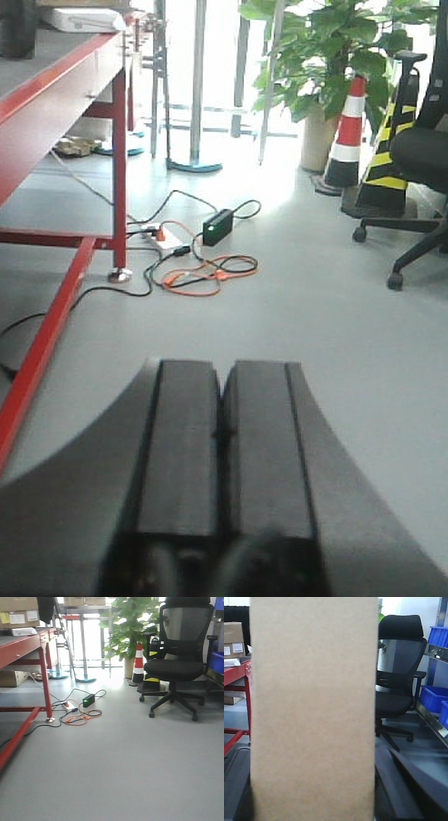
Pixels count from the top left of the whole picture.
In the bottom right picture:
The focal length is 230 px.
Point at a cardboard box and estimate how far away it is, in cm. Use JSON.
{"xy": [312, 690], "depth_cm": 8.3}
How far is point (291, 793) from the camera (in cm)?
8.4
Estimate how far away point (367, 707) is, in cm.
8.3
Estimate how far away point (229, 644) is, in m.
1.708
